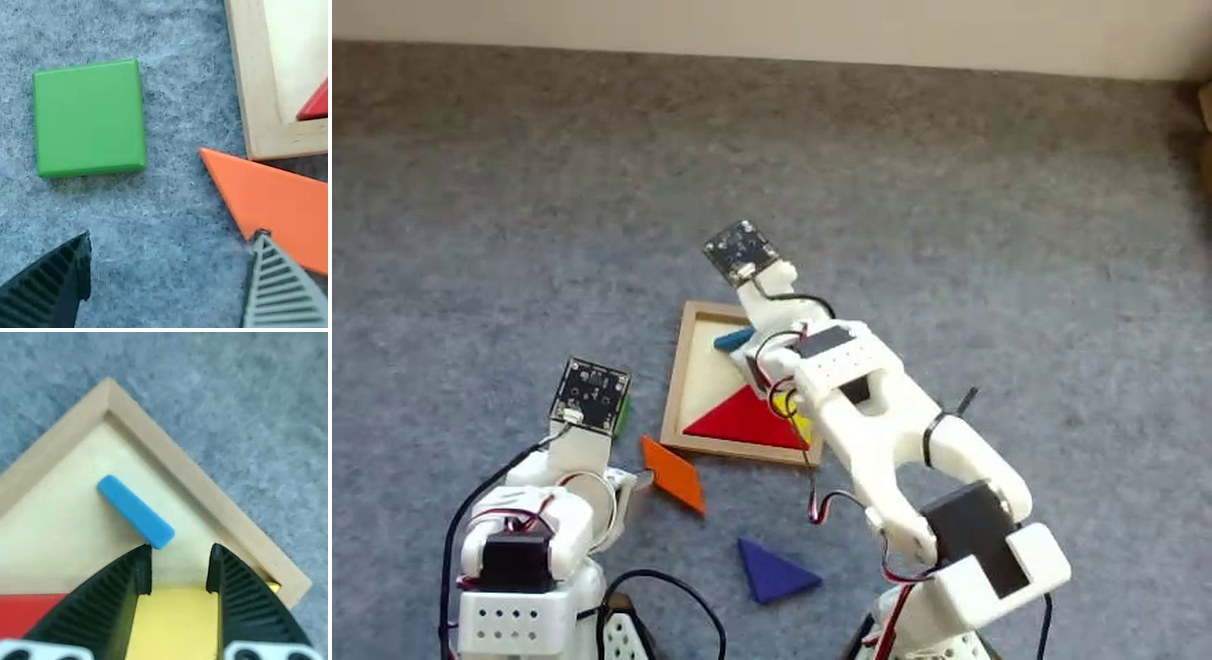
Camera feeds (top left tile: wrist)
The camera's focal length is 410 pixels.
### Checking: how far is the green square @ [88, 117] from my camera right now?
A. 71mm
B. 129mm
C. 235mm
B

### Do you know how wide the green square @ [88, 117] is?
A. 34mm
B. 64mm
A

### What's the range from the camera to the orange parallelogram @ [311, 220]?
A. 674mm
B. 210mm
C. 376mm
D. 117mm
D

